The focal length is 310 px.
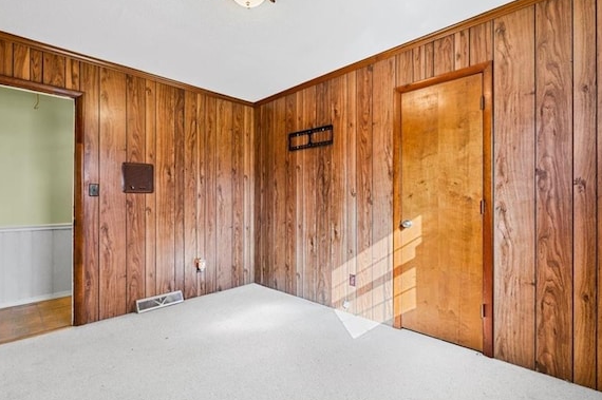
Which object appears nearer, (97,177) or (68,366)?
(68,366)

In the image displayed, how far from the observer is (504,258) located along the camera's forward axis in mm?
2215

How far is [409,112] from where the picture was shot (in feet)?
9.01

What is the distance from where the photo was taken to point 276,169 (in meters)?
3.97

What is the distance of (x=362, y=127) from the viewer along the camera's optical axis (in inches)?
120

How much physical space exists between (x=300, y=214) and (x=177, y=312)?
1.68 m

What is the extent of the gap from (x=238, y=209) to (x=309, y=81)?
186 centimetres

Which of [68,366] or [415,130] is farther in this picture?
[415,130]

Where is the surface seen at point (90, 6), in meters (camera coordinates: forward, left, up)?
(2.08, 1.45, 1.33)

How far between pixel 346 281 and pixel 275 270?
113 cm

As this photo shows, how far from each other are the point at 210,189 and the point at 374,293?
7.48ft

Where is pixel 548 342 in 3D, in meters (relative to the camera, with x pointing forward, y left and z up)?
(2.04, -1.61, -0.93)

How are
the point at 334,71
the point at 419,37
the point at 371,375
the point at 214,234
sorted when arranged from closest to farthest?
1. the point at 371,375
2. the point at 419,37
3. the point at 334,71
4. the point at 214,234

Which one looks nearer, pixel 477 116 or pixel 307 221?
pixel 477 116

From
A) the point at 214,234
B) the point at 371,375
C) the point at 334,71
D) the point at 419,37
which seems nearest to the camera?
the point at 371,375

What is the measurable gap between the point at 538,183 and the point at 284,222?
2.54 m

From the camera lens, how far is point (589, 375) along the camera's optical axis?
74.9 inches

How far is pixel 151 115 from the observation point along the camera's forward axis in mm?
3295

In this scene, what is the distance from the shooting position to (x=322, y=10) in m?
2.15

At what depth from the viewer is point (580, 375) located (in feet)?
6.34

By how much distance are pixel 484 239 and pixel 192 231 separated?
2.97 metres

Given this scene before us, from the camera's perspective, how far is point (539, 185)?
6.81ft

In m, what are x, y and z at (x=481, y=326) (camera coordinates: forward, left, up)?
(2.32, -1.34, -0.95)
